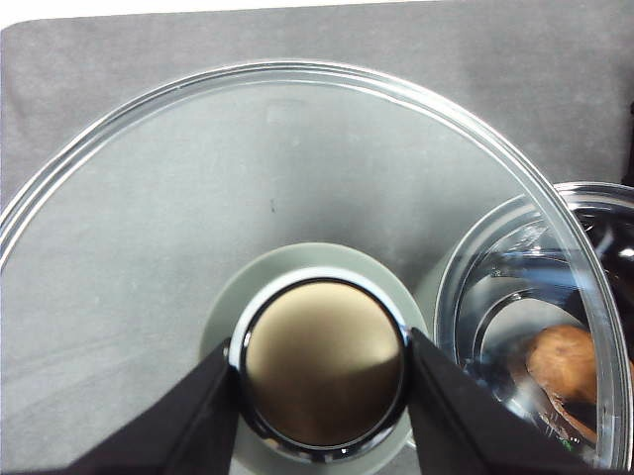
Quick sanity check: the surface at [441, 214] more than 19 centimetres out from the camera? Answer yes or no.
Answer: Yes
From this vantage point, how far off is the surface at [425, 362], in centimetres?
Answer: 10.6
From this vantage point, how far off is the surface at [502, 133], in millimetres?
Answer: 510
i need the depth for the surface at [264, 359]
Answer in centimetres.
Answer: 10.5
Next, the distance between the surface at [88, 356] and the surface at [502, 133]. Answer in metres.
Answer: 0.483
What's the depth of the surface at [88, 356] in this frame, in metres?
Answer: 0.413
